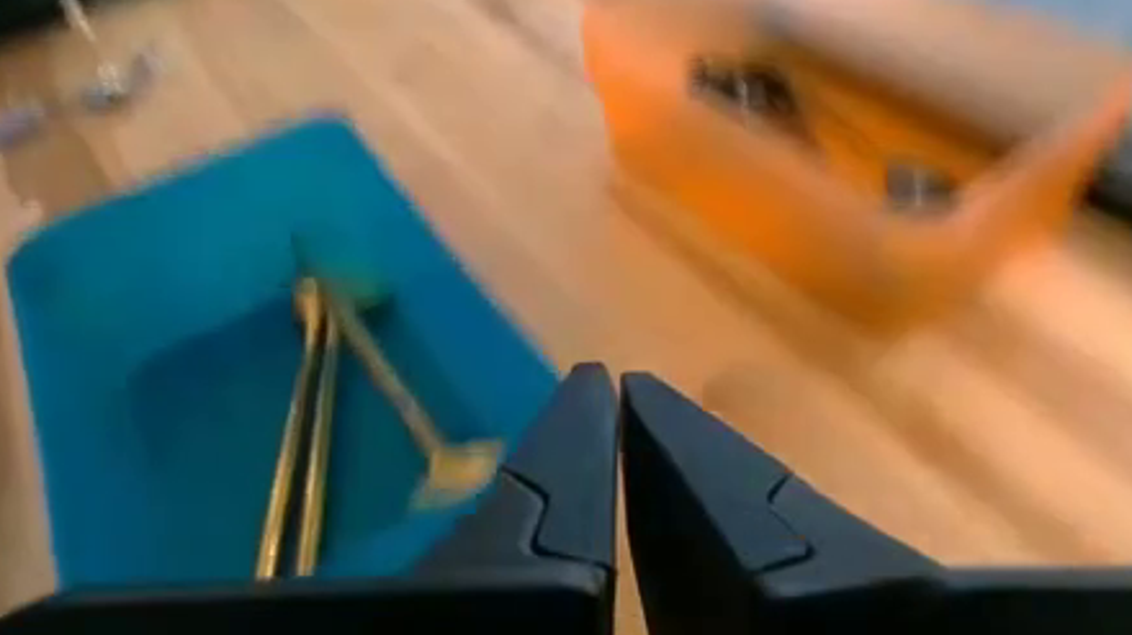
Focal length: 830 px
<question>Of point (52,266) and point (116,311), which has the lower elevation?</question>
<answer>Point (116,311)</answer>
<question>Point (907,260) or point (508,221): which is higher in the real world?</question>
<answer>Point (907,260)</answer>
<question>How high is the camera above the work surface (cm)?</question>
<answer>23.8 centimetres</answer>
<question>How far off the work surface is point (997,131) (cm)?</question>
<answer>1.9 centimetres</answer>
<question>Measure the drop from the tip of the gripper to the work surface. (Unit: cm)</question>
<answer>14.9 centimetres</answer>
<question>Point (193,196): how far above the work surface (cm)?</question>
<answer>5.9 centimetres</answer>
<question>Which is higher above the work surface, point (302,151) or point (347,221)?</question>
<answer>Point (302,151)</answer>
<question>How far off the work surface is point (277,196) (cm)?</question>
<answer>4.7 centimetres</answer>
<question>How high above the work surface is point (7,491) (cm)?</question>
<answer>0.0 centimetres</answer>
